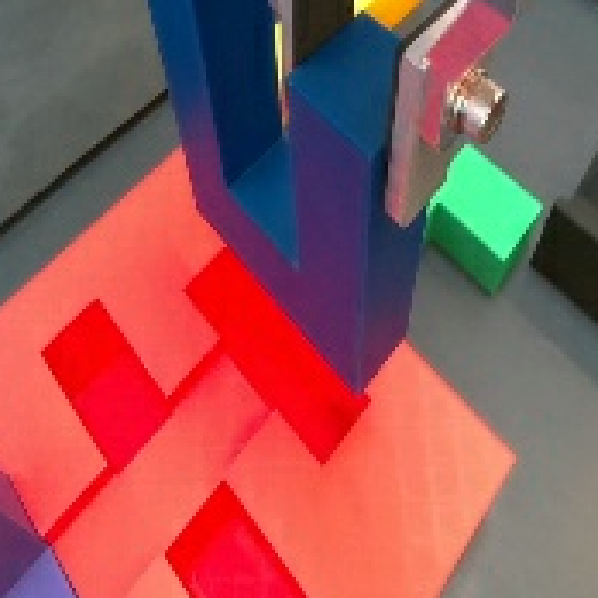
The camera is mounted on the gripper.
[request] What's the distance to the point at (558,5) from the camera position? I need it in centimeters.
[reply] Roughly 45.9 cm.
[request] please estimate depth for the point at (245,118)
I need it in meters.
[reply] Roughly 0.204 m.
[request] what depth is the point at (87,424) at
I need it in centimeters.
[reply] Roughly 30.8 cm.
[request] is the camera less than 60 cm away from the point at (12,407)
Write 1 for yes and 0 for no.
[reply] 1
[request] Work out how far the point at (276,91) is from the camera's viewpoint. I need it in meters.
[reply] Roughly 0.210 m.
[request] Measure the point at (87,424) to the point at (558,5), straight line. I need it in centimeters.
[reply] Roughly 45.7 cm.
